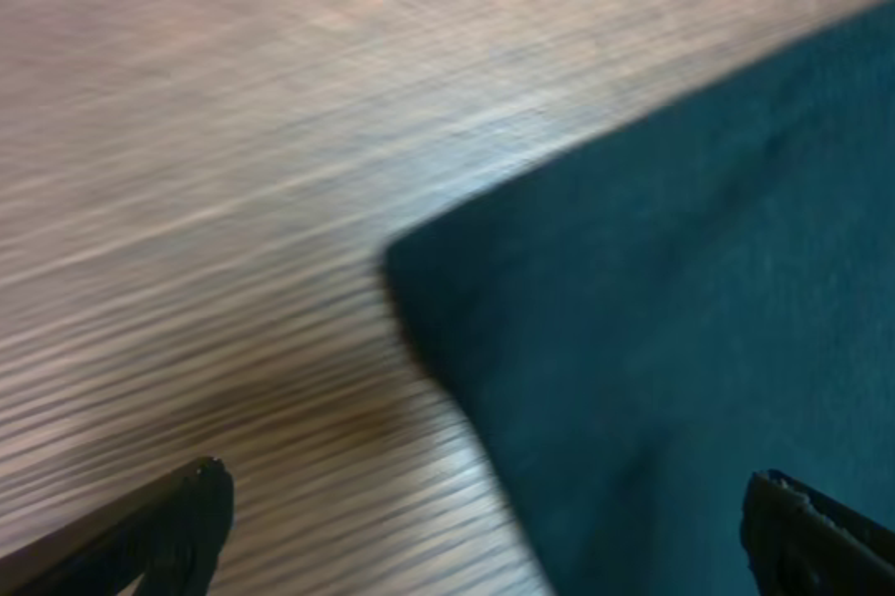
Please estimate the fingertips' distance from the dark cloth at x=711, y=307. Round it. 9 centimetres
